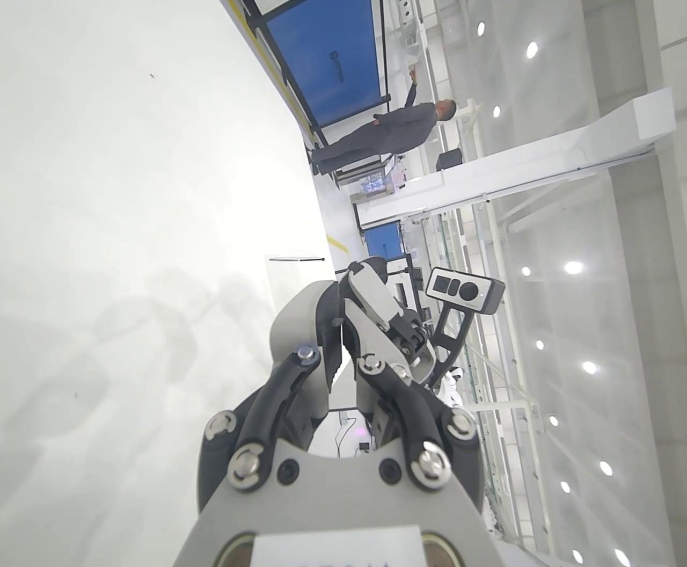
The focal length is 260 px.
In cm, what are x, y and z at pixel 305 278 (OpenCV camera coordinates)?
(-5.5, -3.4, 44.4)

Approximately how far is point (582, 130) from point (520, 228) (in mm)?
1477

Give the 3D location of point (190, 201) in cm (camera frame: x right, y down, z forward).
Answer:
(-12.6, -8.3, 21.1)

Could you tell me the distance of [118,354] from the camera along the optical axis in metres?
0.133

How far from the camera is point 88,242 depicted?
129mm

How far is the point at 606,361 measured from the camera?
96.02 inches

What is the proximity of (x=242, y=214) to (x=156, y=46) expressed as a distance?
155 millimetres

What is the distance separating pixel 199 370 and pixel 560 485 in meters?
5.158

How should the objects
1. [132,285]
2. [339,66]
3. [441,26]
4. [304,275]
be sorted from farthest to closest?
[441,26] > [339,66] > [304,275] > [132,285]

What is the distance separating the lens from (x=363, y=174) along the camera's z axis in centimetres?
302.2

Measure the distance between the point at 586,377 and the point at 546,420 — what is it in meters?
1.101

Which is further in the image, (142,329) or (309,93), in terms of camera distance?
(309,93)

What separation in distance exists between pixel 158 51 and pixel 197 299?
218 millimetres

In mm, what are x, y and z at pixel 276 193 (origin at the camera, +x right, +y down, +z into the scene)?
(-97, -166, 394)

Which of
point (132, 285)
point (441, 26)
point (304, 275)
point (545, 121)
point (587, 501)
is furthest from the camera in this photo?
point (441, 26)

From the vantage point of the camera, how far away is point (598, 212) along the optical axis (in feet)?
7.375

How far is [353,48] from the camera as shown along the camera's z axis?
1.971 metres

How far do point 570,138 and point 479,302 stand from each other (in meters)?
2.959

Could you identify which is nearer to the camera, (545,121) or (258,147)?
(258,147)

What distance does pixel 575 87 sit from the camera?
6.792 feet

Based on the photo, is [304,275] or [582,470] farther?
[582,470]

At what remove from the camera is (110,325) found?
0.435 feet

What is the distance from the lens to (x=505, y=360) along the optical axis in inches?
151.09
